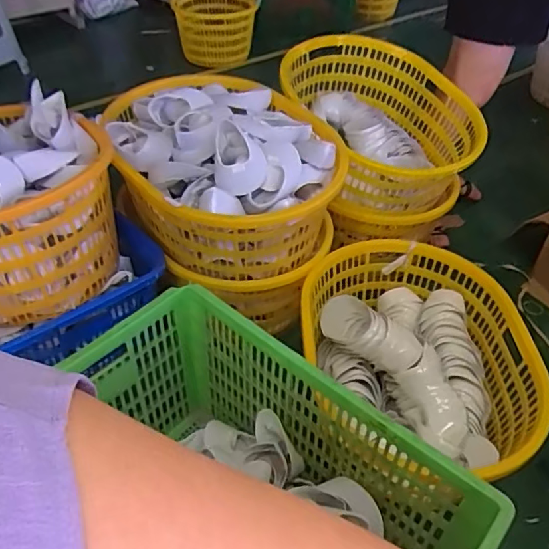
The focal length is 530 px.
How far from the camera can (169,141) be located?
1.218 metres

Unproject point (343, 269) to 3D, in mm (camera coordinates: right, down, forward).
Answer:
(171, -12, 1308)

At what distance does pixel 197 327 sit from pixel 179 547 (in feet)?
3.038

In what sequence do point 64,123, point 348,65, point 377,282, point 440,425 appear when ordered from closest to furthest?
1. point 440,425
2. point 64,123
3. point 377,282
4. point 348,65

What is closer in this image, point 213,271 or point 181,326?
point 181,326

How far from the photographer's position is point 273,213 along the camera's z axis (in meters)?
1.026

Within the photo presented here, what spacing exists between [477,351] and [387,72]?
3.013 ft

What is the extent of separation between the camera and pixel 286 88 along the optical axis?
1421mm

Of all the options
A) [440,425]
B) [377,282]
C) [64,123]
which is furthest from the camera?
[377,282]

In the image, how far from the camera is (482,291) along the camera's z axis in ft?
4.116

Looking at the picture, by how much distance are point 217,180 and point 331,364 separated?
1.715 feet

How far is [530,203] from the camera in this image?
82.60 inches

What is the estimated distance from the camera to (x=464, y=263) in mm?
1289

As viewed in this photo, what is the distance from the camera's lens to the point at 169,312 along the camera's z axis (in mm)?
1020

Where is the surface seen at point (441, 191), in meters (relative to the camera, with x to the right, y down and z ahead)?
(0.453, -0.224, 1.424)

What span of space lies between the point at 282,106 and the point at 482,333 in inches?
29.34

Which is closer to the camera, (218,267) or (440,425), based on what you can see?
(440,425)

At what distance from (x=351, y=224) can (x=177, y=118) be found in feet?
1.814

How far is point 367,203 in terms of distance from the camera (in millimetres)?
1392

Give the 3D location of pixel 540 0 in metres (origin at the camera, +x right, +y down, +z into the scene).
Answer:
(0.692, -0.714, 1.370)

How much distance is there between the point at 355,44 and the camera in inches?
63.56

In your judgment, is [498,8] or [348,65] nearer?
[498,8]

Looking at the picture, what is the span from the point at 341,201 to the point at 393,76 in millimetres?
518
